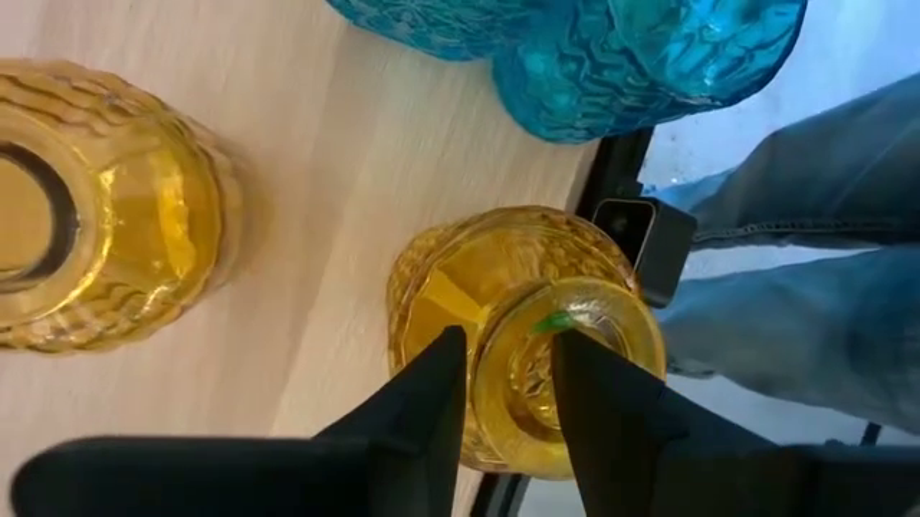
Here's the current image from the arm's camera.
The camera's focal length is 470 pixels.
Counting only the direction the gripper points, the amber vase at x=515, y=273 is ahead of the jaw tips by 0.3 in.
